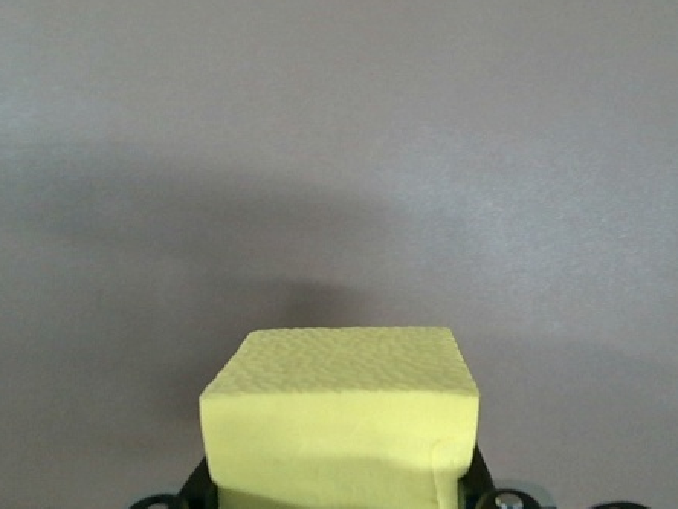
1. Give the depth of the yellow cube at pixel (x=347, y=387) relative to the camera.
About 13 cm from the camera.
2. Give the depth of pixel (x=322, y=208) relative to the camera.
About 28 cm from the camera.
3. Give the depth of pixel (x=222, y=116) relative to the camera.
About 28 cm from the camera.
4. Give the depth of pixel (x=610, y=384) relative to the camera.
About 27 cm from the camera.
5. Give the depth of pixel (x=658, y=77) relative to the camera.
About 26 cm from the camera.
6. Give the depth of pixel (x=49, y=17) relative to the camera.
About 28 cm from the camera.
